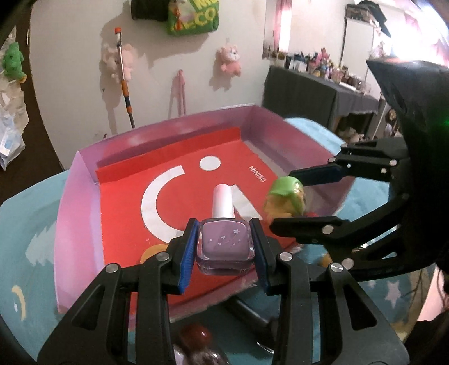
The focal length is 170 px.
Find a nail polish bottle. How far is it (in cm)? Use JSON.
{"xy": [225, 247], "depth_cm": 9.5}
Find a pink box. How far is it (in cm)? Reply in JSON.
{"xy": [78, 213], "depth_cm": 14.3}
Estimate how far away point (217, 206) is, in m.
0.12
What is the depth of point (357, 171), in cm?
11.7
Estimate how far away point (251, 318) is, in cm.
10.8
